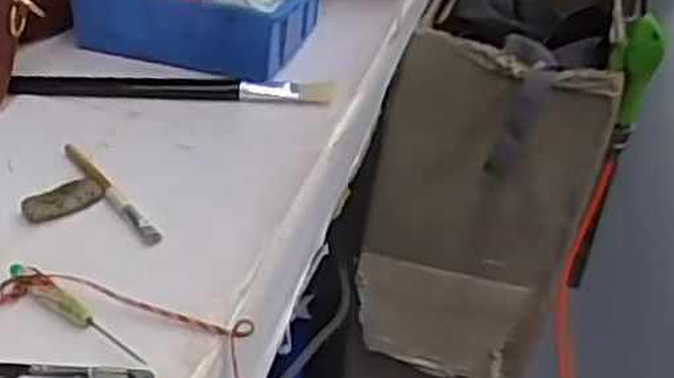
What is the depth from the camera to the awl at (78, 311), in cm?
48.2
